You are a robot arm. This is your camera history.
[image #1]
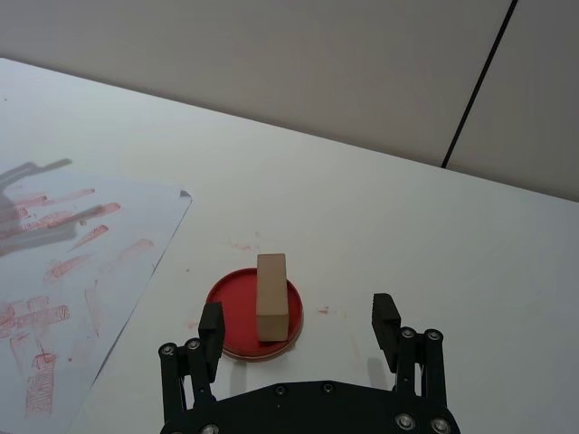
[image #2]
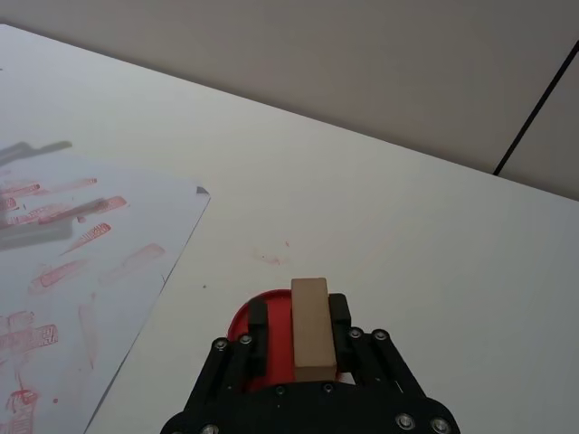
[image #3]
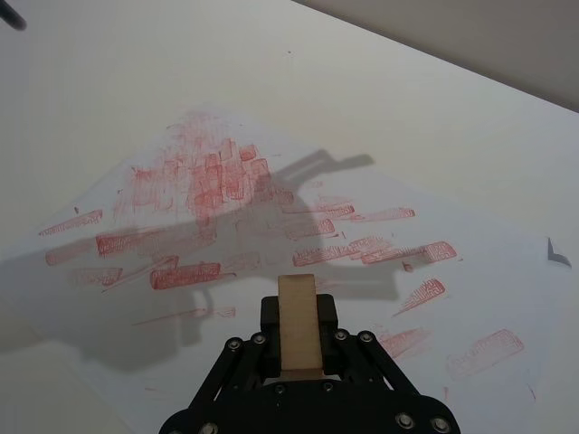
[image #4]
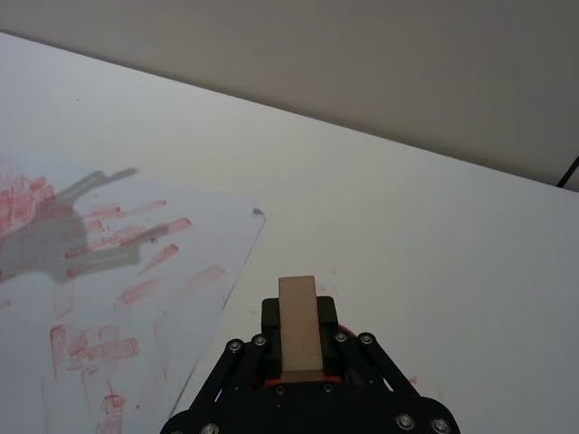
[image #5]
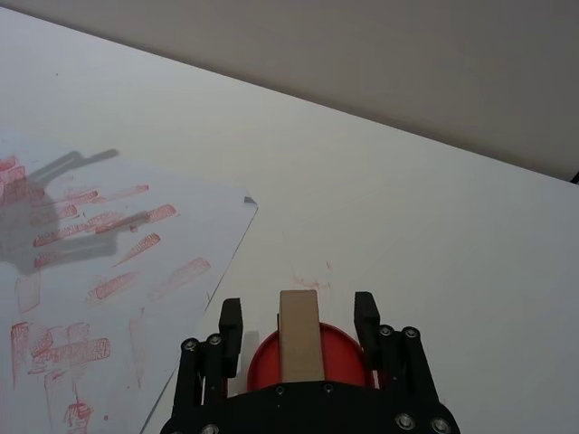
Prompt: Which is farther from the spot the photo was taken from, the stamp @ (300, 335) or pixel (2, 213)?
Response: pixel (2, 213)

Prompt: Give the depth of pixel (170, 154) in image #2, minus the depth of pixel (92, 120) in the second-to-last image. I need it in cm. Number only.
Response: -7.8

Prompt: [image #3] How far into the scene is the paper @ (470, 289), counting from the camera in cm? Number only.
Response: 20.0

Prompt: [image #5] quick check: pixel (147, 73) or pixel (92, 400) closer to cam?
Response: pixel (92, 400)

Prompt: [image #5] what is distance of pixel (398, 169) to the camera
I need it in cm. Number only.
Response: 30.4

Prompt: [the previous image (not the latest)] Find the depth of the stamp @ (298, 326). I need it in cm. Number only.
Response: 15.0

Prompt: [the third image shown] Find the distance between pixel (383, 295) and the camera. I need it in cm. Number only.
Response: 20.0

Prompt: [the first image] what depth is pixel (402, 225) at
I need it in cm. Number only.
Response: 32.8

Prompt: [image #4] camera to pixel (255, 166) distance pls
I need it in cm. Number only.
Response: 34.2

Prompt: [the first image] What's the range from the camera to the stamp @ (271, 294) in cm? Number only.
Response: 21.7

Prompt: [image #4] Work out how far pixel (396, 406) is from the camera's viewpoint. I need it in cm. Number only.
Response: 10.1

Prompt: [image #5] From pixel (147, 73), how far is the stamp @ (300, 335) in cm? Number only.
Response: 35.4

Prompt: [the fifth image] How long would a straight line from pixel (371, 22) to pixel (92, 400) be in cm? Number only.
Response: 34.5

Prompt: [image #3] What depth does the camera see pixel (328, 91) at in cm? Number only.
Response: 30.2

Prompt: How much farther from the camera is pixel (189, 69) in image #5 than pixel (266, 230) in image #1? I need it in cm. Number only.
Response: 8.5

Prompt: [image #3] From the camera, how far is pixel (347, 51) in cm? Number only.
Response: 33.3

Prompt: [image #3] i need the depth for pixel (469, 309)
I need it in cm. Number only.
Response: 19.3

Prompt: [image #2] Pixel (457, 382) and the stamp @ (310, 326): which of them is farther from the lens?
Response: pixel (457, 382)

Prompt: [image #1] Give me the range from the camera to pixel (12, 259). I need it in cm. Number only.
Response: 26.9

